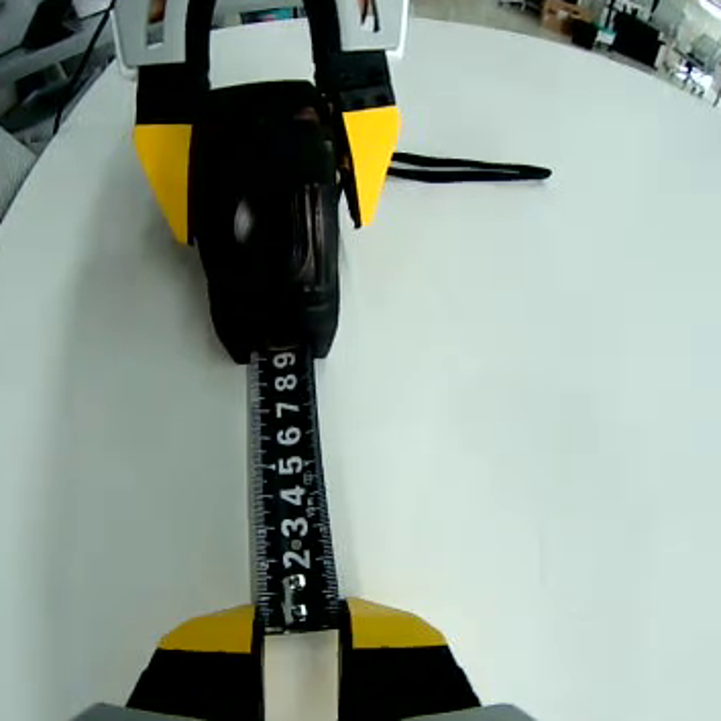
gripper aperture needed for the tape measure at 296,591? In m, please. Just about 0.023 m.
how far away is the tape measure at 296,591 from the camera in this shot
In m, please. 0.116 m from the camera.
